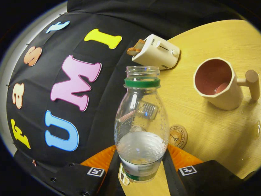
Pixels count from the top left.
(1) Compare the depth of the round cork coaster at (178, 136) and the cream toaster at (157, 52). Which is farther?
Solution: I'd go with the cream toaster.
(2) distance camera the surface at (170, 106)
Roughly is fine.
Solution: The depth is 35 centimetres.
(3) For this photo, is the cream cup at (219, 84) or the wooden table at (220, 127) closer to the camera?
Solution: The wooden table.
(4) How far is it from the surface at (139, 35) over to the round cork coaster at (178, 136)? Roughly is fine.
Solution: Around 89 centimetres, point to point.
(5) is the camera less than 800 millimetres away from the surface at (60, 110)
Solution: yes
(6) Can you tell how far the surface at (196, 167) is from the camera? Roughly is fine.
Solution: Close to 5 centimetres.
